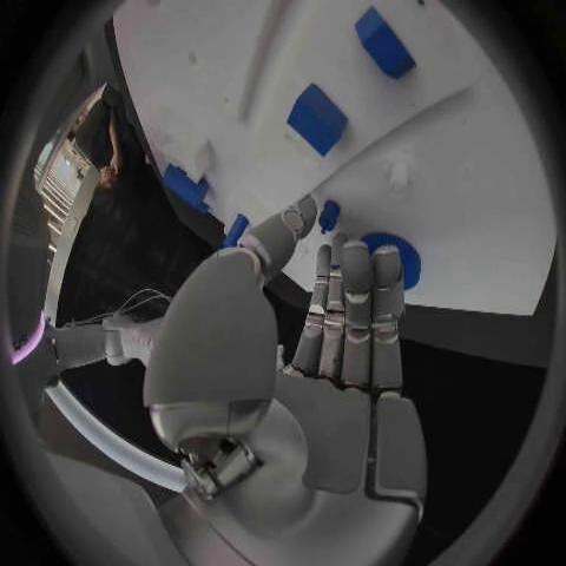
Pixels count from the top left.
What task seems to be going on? Reaching for small objects on a table
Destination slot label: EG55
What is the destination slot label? The destination slot label is EG55.
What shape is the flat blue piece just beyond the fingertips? It looks round, like a disc.
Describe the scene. A grey robotic hand with its fingers extended reaches toward a white surface. Several blue pieces and a few white ones are scattered over the surface. The view is a round fisheye image with dark edges, and part of a person is visible at the left.
Which is nearer to the camera, would you say: the spot at pixel (414, 322) or the spot at pixel (421, 288)? spot at pixel (421, 288)
